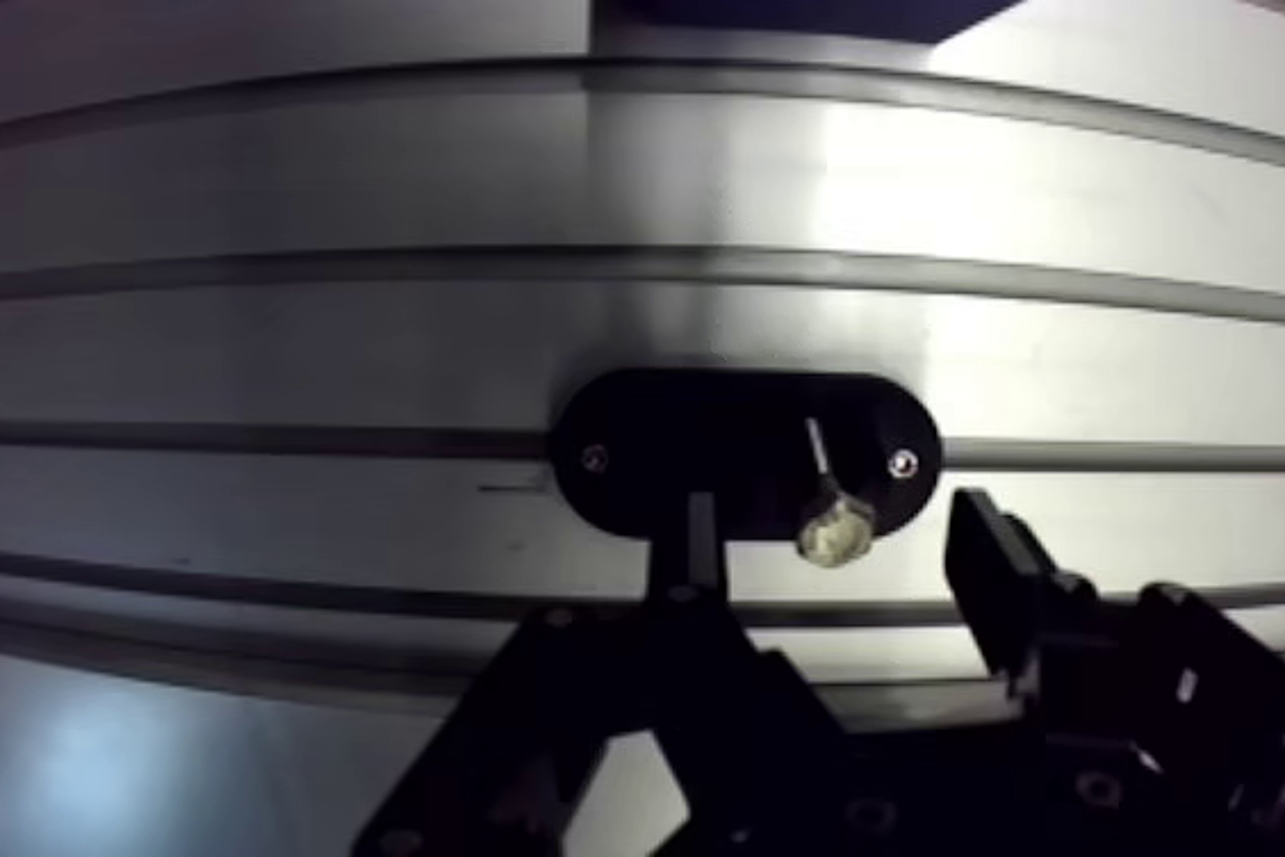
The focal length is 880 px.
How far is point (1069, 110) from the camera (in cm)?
21.9
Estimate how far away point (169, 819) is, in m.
0.259
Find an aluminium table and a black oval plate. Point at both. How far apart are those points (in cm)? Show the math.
Aluminium table: pixel (408, 322), depth ≈ 22.7 cm
Black oval plate: pixel (739, 454), depth ≈ 22.7 cm
Difference across the image ≈ 9.5 cm
Depth difference = 22.7 − 22.7 = 0.0 cm
Straight-line distance = √(difference across the image² + depth difference²) = √(9.5² + 0.0²) = 9.5 cm
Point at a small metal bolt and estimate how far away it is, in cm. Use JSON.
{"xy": [830, 509], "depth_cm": 18.9}
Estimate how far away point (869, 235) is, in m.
0.222
